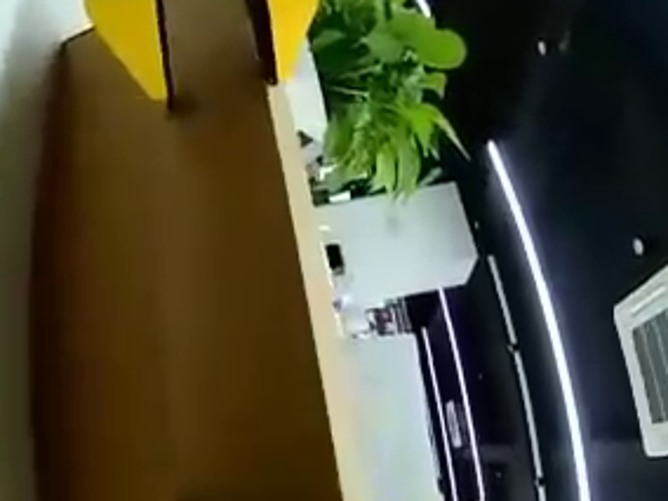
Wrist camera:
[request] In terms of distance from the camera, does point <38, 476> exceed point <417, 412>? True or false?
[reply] False.
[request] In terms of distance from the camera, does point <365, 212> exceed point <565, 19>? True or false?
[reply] True.
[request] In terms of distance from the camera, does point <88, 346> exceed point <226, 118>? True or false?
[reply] False.
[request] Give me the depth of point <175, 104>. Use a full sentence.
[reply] Relative to the camera, point <175, 104> sits at a depth of 0.162 m.
